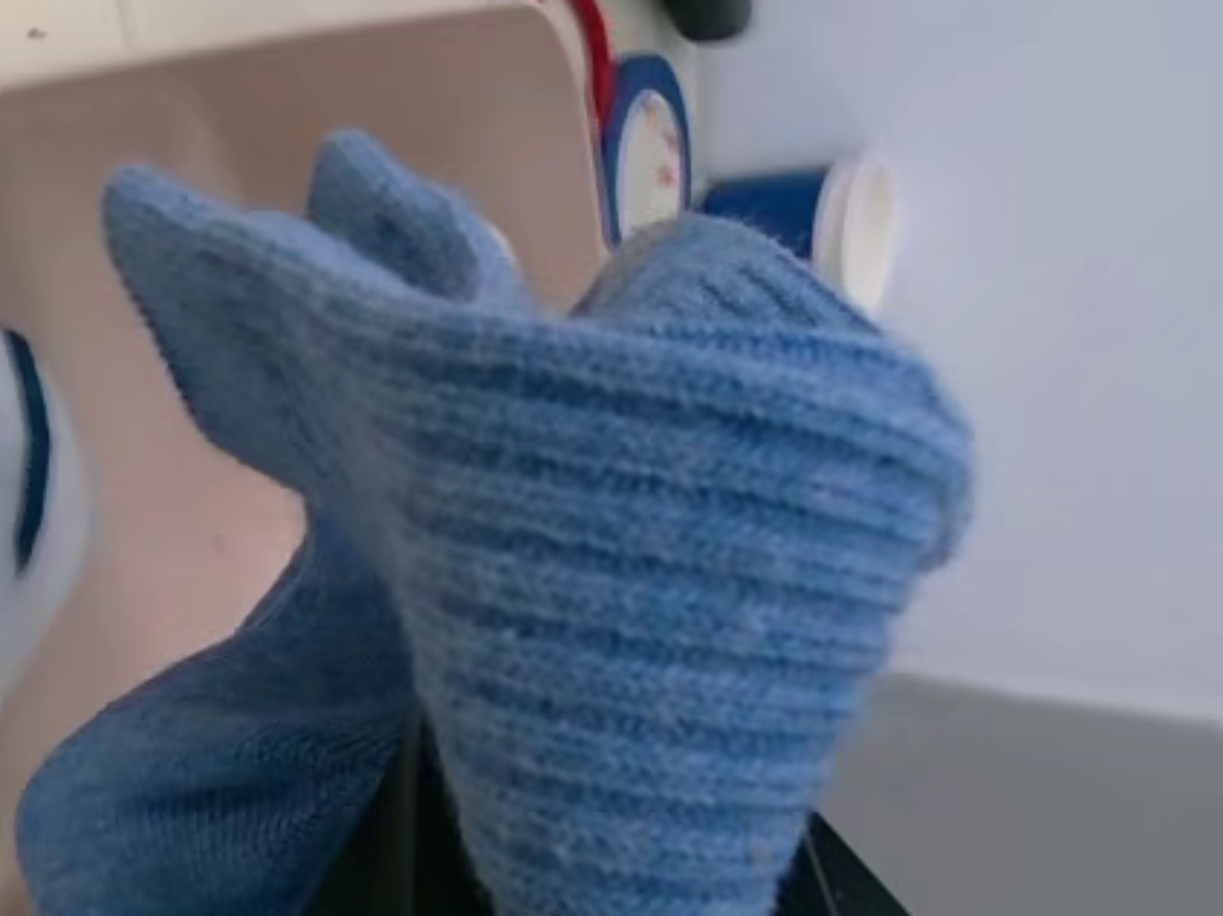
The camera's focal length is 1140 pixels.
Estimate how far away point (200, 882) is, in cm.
10.0
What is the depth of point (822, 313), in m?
0.070
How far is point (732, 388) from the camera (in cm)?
5.2
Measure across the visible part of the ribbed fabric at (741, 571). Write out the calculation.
Physical size ≈ 3.2 cm
Edges: (427, 713), (968, 470)
Size in pixels = √((968 - 427)² + (713 - 470)²) = 593 px
